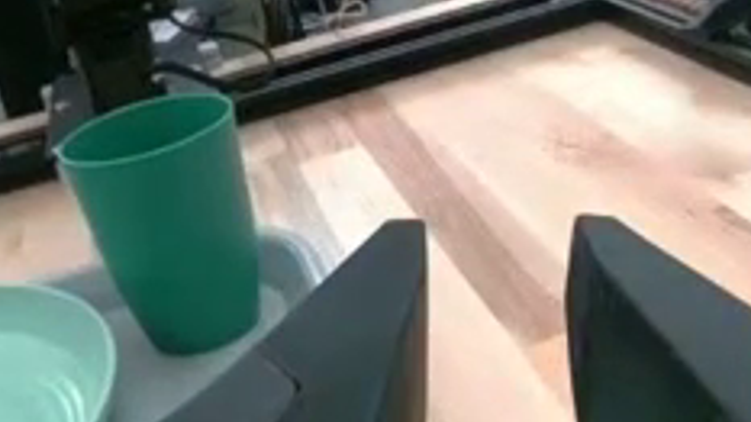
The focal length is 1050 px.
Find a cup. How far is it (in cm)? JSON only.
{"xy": [162, 217], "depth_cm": 45.4}
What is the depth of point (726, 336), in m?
0.075
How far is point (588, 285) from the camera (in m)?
0.095
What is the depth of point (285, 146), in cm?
73.4
